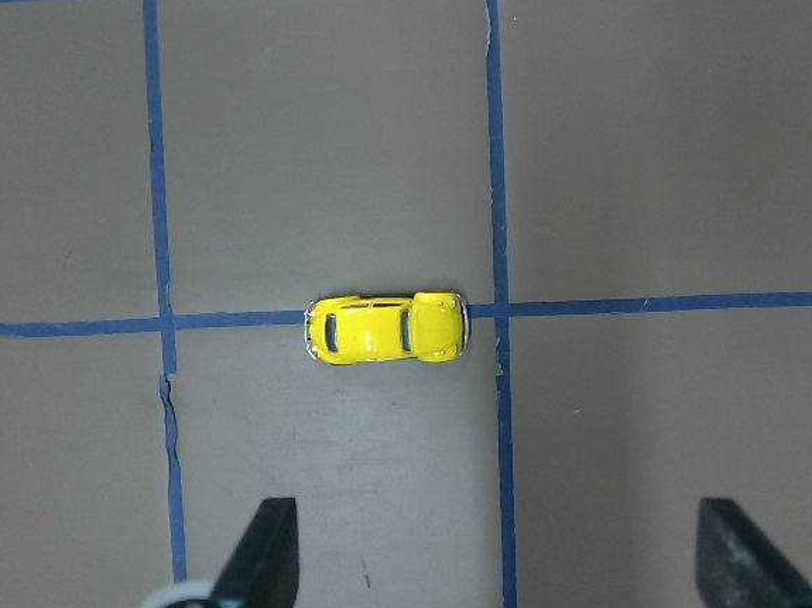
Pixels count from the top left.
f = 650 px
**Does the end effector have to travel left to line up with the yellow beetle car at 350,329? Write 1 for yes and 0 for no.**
1

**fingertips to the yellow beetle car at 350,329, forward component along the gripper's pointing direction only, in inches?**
11.1 in

